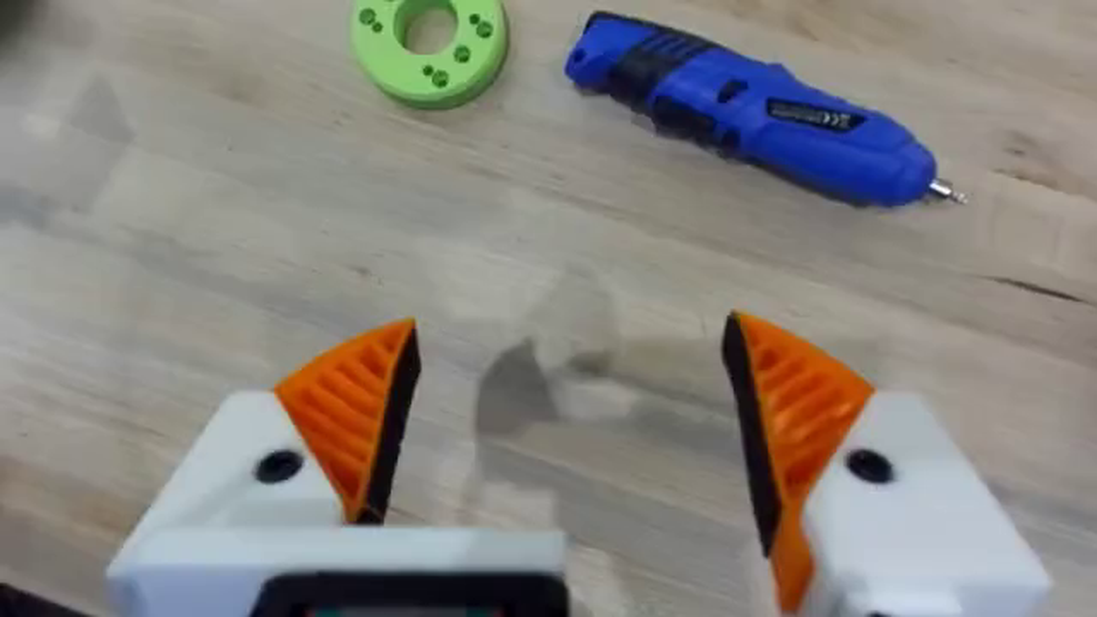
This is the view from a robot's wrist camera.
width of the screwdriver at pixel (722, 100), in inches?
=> 1.9in or so.
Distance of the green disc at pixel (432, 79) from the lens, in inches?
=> The depth is 14.2in.
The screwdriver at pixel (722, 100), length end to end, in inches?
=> I'd say 8.9in.
